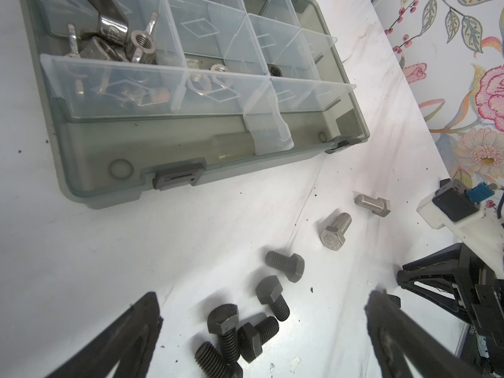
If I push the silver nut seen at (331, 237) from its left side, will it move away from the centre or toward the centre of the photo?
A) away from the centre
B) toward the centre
A
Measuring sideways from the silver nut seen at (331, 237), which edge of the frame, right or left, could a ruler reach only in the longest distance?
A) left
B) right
A
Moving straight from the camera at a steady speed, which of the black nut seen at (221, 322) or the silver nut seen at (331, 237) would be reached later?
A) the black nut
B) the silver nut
B
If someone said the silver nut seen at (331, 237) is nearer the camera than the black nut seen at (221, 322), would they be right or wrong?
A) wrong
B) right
A
